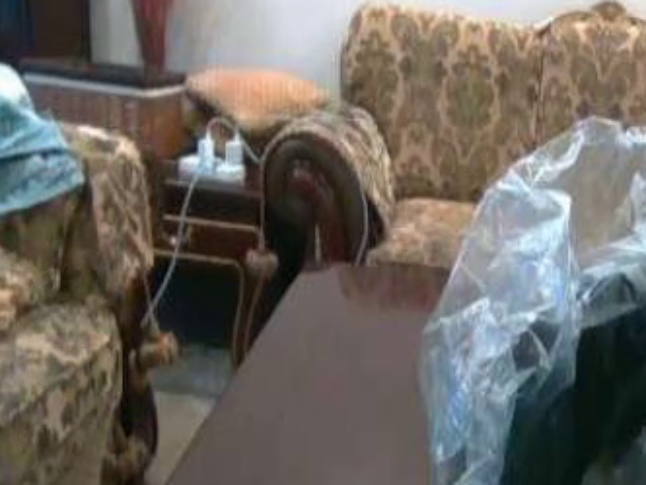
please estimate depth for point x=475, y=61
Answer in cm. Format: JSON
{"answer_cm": 235.9}
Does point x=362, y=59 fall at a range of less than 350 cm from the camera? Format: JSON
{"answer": true}
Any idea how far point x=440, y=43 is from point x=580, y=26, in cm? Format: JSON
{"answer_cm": 53.7}
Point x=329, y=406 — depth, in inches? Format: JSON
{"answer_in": 37.4}
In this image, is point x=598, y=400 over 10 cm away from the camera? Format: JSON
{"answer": true}
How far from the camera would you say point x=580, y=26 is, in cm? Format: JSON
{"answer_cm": 232.3}
